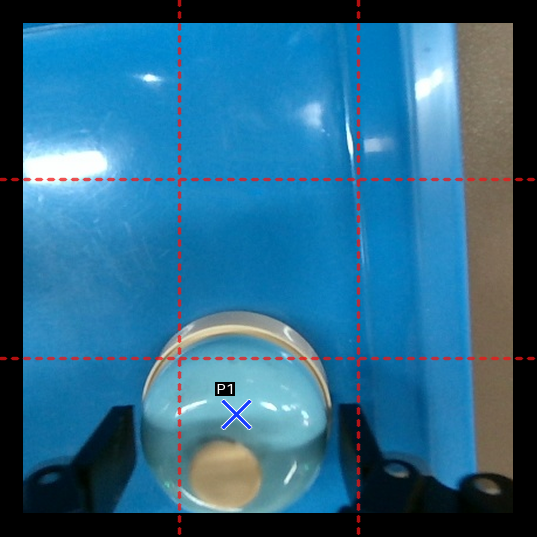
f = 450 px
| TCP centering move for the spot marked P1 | 0 cm to the right, then 2 cm up. |
